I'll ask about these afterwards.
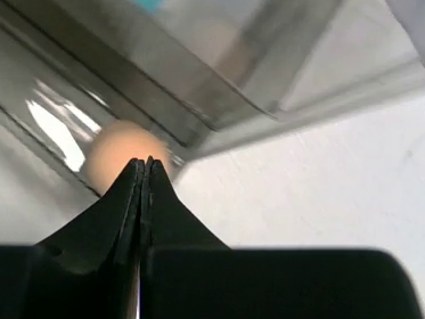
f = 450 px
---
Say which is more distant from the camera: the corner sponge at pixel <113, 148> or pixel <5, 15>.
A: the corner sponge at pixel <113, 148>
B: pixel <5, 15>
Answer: B
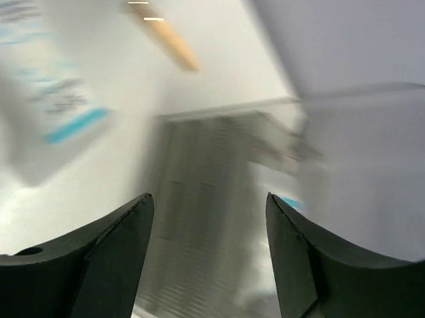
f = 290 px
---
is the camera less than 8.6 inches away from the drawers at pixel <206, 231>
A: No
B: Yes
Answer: A
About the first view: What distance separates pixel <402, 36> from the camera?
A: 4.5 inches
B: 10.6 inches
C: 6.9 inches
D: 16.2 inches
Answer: D
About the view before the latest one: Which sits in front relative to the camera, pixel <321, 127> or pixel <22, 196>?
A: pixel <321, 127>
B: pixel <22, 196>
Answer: B
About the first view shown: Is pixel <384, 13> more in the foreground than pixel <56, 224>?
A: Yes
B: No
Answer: B
